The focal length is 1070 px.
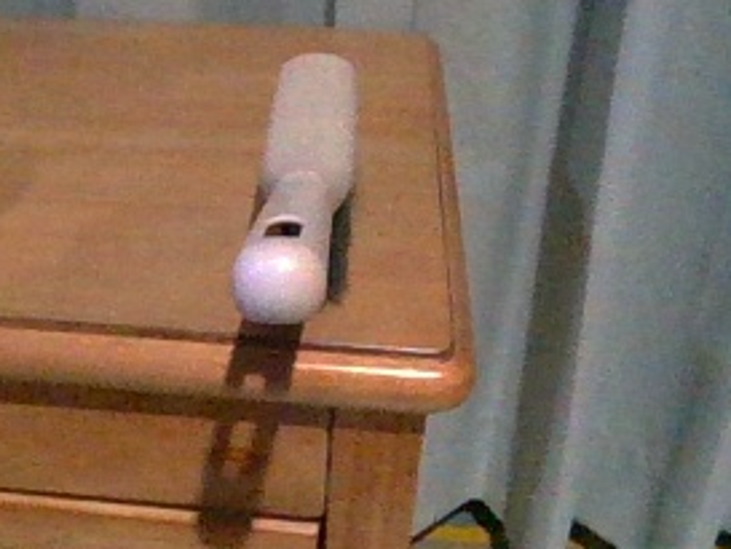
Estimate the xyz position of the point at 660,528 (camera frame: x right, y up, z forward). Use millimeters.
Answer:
(258, -226, 973)

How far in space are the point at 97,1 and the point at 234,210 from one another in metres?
0.33

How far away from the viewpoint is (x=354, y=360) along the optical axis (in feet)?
1.30

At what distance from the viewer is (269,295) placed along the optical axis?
0.34 meters

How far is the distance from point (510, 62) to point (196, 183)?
0.35 m

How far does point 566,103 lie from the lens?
809 millimetres

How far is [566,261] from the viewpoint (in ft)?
2.74

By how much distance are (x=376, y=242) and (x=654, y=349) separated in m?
0.51

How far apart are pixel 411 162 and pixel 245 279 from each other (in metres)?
0.21

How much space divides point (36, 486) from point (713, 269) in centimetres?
58.8

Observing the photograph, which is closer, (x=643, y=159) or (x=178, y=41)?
(x=178, y=41)

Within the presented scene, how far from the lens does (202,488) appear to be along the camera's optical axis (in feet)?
1.46

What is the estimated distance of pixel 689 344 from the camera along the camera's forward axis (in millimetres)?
898

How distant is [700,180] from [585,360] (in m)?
0.16

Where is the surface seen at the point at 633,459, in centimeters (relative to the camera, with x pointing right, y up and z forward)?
(23.4, -16.4, 97.1)

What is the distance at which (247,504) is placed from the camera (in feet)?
1.47

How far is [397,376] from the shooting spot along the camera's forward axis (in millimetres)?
395

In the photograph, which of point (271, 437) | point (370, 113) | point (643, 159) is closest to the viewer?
point (271, 437)

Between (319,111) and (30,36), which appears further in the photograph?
(30,36)

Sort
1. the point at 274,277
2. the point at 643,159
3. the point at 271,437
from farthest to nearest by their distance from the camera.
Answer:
the point at 643,159, the point at 271,437, the point at 274,277

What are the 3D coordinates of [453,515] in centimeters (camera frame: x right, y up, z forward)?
(8.4, -23.4, 104.8)

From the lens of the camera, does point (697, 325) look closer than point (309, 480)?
No

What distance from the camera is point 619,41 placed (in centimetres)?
72.4
